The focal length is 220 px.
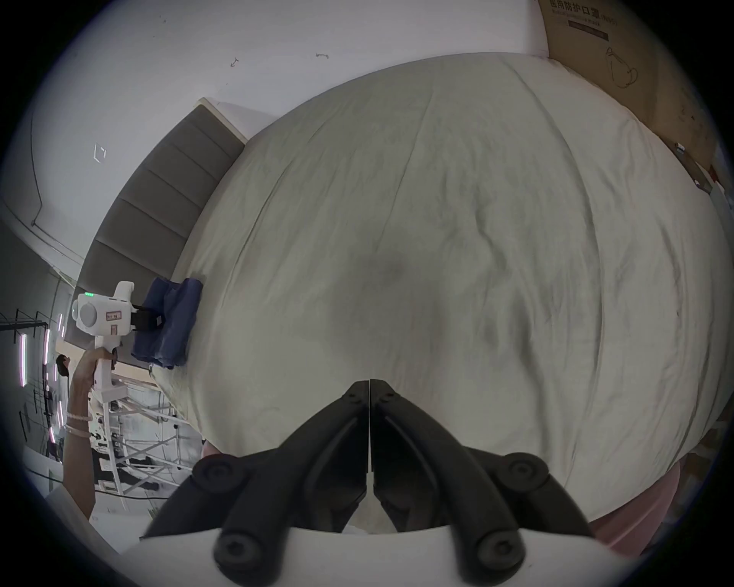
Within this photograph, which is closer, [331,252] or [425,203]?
[425,203]

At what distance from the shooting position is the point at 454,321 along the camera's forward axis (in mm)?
163

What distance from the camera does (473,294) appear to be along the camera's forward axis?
0.16 metres

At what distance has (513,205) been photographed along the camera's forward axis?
172 millimetres

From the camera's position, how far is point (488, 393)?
133 mm

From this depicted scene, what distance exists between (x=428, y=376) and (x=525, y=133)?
33.5 centimetres

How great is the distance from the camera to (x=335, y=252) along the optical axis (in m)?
0.24

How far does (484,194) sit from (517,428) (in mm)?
215

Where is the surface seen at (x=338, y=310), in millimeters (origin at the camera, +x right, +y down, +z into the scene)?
(-28, 16, 212)

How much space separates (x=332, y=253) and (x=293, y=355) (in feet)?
0.40

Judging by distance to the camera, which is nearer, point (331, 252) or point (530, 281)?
point (530, 281)

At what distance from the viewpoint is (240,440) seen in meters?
0.21

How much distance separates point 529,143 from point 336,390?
37.1 centimetres

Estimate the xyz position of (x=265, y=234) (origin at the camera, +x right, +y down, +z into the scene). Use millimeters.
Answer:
(-166, -98, 323)

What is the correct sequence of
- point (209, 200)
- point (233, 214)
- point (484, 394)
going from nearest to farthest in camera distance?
point (484, 394) → point (233, 214) → point (209, 200)

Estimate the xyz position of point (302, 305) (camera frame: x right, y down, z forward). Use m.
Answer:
(-0.071, 0.012, 0.234)

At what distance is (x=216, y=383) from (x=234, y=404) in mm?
58

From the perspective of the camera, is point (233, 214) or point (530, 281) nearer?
point (530, 281)

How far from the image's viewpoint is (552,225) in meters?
0.15

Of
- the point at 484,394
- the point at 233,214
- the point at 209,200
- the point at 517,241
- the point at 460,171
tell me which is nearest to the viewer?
the point at 484,394

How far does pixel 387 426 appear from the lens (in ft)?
0.24

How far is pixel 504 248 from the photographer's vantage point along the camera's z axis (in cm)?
16.4

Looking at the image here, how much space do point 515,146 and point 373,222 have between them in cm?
21.6
